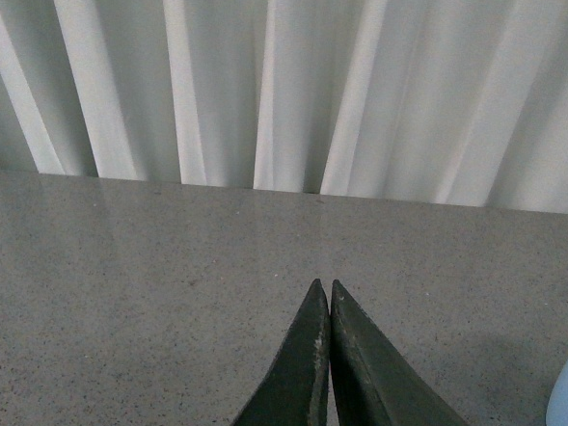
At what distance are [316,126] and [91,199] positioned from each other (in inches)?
15.56

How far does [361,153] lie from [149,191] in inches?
14.48

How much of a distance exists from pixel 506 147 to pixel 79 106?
27.77 inches

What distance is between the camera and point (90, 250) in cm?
53.0

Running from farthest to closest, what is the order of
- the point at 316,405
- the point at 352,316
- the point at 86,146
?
1. the point at 86,146
2. the point at 352,316
3. the point at 316,405

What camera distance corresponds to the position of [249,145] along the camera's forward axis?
2.117 ft

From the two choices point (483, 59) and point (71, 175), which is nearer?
point (483, 59)

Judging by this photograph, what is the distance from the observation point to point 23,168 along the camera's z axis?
73.3 centimetres

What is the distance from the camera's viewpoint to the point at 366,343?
0.074 meters

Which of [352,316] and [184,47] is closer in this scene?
[352,316]

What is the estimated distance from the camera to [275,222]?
1.978 ft

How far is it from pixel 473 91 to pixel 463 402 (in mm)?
420

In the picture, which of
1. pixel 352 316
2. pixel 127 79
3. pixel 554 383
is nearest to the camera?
pixel 352 316

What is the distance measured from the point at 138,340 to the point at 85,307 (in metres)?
0.087

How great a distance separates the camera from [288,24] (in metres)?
0.502

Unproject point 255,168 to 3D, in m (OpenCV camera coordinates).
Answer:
(-0.049, -0.076, 0.651)

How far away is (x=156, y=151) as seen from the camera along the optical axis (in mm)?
675

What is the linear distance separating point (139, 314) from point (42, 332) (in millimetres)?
98

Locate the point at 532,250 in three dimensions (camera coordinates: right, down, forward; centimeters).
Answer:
(36.5, 5.5, 55.9)

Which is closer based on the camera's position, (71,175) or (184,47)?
(184,47)

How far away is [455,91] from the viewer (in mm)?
558

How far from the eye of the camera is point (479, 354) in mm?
400

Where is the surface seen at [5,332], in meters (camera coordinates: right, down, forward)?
(-0.296, 0.127, 0.406)
